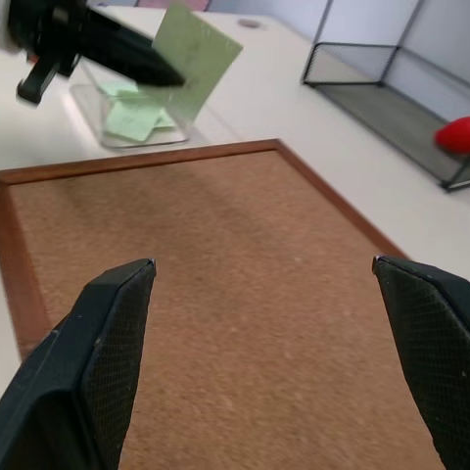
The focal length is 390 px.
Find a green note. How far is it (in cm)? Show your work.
Pixel: (194, 46)
Endpoints: (154, 41), (215, 83)
Size in the image = √((215 - 154)² + (83 - 41)²) = 74 px
Physical size ≈ 5.1 cm
Distance from the camera = focal length × physical size / size in the image = 390 × 5.1 / 74 = 26.9 cm
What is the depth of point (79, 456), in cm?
6.2
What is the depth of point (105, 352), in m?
0.066
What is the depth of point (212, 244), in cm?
28.5
